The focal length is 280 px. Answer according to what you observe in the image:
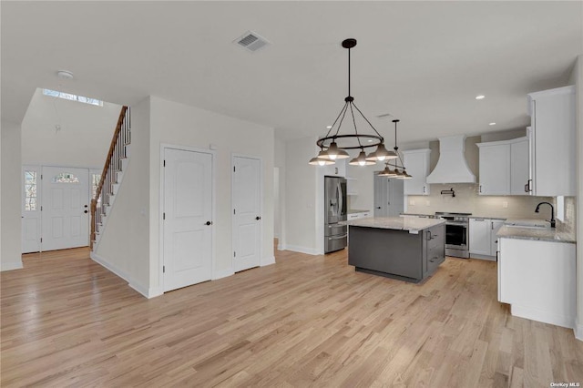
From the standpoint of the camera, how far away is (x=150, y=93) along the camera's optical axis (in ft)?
12.3

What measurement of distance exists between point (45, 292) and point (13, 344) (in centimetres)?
164

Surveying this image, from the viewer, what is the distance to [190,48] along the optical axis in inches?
102

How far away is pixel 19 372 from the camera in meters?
2.19

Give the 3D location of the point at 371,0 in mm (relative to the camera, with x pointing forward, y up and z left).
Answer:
(1942, 1349, -555)

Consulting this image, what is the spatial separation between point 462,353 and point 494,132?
17.4 feet

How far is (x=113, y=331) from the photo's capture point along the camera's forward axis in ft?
9.35

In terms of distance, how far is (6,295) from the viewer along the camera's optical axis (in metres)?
3.86

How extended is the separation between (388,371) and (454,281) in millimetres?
2903

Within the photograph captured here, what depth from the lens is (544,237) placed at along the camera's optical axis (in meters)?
3.15

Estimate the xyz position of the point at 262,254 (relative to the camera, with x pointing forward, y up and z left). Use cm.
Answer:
(550, -119, 57)

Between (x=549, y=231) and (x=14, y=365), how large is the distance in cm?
595

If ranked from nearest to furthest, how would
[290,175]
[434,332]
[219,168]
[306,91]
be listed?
1. [434,332]
2. [306,91]
3. [219,168]
4. [290,175]

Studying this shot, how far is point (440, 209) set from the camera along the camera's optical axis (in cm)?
680

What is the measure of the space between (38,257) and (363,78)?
7590mm

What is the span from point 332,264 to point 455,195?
3543 millimetres

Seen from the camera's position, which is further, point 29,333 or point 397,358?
point 29,333

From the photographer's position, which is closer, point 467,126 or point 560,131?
point 560,131

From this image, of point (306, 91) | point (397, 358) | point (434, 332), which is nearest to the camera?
point (397, 358)

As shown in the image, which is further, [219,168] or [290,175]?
[290,175]

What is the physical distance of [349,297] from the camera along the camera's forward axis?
12.4 ft

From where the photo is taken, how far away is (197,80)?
10.9 ft

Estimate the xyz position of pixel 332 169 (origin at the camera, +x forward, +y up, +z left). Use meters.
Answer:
(6.86, 0.59, -1.00)
